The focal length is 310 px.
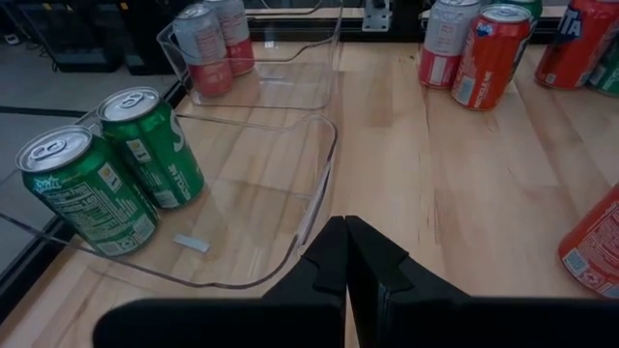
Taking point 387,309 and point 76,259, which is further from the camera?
point 76,259

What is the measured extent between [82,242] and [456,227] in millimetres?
394

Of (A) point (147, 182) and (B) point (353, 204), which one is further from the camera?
(B) point (353, 204)

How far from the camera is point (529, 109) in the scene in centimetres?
43.8

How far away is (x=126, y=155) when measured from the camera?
0.914 ft

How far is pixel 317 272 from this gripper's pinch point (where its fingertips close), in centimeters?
4.4

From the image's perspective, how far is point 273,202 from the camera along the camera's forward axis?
0.355 meters

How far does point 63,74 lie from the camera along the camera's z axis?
2521 millimetres

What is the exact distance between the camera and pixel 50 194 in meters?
0.235

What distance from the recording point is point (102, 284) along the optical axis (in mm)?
299

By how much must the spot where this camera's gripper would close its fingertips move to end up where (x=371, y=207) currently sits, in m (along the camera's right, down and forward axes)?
(0.055, 0.014, 0.232)

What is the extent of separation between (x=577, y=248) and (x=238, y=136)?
15.35 inches

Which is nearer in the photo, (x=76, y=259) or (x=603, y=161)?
(x=76, y=259)

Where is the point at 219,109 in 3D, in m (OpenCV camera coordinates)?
(-0.146, -0.106, 0.491)

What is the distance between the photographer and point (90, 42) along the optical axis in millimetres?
2369

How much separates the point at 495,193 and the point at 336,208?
0.176m

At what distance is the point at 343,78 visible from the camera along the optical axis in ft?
1.737

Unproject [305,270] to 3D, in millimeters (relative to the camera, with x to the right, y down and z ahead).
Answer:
(-1, 20, 68)

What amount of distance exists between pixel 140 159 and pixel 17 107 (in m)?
2.777

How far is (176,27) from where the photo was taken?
1.455ft

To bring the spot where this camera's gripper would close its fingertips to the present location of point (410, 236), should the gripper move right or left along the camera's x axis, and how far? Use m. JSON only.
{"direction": "right", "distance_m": 0.089}

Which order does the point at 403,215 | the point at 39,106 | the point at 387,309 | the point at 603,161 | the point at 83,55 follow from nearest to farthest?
the point at 387,309 < the point at 403,215 < the point at 603,161 < the point at 39,106 < the point at 83,55

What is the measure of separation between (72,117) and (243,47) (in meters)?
2.169

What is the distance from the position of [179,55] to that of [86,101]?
226.4cm

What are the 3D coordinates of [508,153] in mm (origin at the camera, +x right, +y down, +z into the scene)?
(242, -30, 383)

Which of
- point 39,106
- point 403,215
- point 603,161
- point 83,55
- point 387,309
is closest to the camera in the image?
point 387,309

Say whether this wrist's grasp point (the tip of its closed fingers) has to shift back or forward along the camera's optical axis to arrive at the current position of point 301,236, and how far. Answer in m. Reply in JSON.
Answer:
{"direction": "forward", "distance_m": 0.213}
